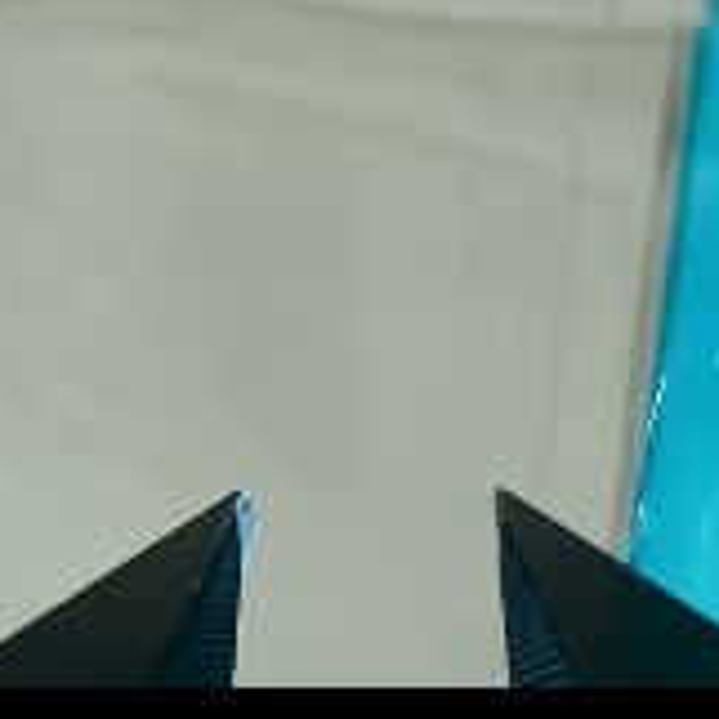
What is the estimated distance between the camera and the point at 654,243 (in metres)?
0.28

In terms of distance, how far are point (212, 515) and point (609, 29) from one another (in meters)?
0.18

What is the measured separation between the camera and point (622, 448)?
29.7 centimetres

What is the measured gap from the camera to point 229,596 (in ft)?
0.49

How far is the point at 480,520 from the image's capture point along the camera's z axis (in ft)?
1.03

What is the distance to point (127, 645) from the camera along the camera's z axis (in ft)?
0.36

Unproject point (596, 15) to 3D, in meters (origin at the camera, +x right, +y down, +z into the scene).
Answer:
(0.061, -0.090, 0.271)

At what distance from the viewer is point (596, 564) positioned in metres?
0.14

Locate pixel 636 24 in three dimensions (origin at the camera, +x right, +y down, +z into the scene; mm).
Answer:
(71, -87, 269)

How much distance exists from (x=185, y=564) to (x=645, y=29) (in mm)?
200

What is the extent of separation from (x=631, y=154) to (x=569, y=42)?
0.03 metres

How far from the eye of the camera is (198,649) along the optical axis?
0.13 meters

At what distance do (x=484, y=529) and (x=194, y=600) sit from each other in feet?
0.64

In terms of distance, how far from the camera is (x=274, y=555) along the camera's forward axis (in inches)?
13.10

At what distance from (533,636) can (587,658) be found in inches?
1.02

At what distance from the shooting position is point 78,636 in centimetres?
11.2

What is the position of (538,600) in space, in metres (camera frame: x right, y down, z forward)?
(0.024, 0.033, 0.140)
